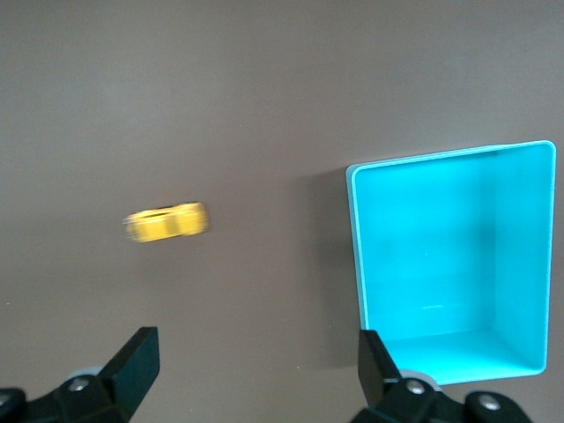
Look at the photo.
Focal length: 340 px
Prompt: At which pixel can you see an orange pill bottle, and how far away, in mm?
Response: No orange pill bottle in this image.

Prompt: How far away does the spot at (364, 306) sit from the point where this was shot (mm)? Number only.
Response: 479

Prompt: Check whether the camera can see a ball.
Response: Nope.

